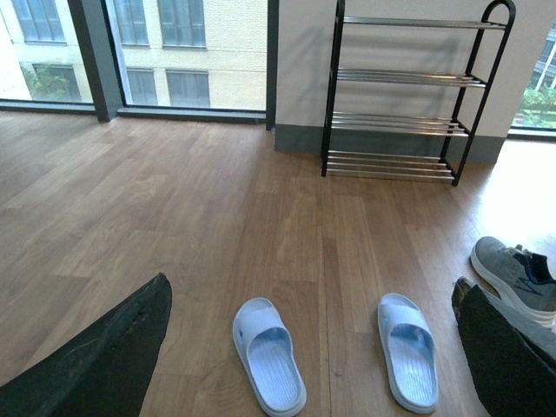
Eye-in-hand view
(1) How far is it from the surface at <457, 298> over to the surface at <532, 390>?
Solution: 2.8 cm.
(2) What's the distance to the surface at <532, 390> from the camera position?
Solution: 7.2 cm.
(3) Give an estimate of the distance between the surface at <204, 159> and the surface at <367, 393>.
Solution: 103.7 cm.
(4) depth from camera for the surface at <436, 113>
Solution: 135.7 cm.
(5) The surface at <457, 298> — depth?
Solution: 9.6 cm.
